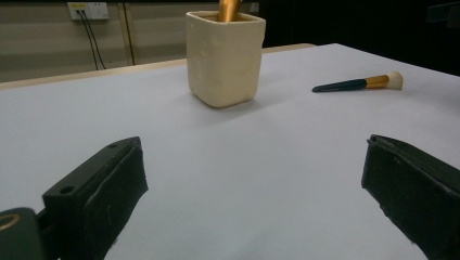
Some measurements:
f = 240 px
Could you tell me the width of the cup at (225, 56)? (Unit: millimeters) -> ~97 millimetres
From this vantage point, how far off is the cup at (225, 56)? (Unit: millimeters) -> ~272 millimetres
